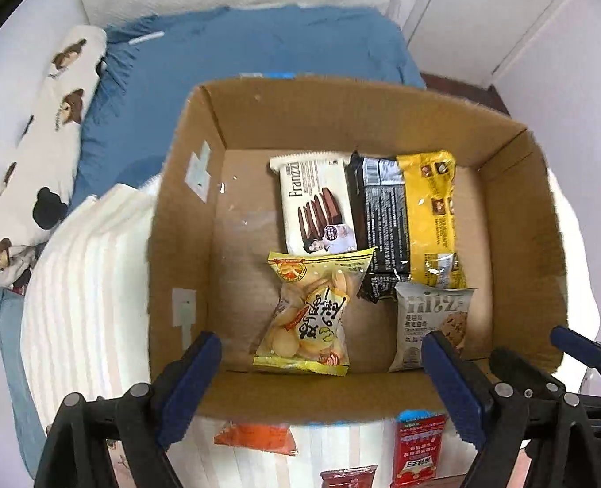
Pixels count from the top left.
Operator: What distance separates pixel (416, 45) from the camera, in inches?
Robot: About 48.9 in.
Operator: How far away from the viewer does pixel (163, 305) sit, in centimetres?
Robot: 17.1 cm or so.
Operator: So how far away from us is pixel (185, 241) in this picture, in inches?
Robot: Pixel (185, 241) sits about 8.2 in away.
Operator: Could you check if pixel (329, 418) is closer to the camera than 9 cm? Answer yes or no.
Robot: no
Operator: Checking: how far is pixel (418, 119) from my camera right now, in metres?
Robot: I'd estimate 0.224 m.
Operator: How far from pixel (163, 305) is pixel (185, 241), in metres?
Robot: I get 0.059 m.
